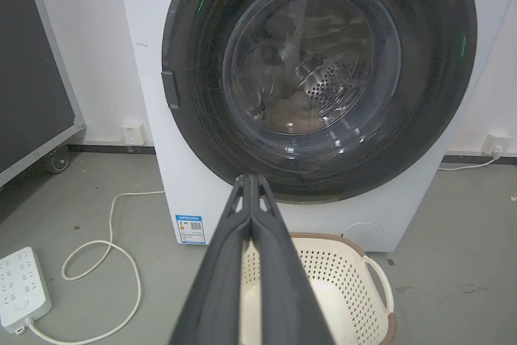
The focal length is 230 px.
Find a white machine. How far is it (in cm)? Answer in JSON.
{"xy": [314, 90], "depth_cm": 45.9}
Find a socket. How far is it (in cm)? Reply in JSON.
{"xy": [501, 140], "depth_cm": 99.0}
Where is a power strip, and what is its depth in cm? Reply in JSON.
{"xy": [24, 302], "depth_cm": 52.3}
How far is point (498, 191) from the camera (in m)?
0.91
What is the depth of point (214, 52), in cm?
39.4
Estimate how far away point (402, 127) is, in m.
0.41
